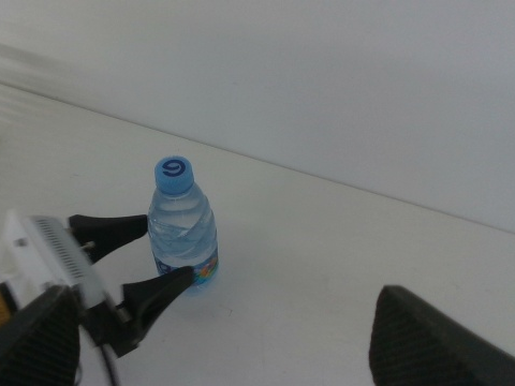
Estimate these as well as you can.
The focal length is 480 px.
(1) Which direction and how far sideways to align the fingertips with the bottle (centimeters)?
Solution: 1.9 left
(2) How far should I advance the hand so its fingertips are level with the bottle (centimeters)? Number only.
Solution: 27.9
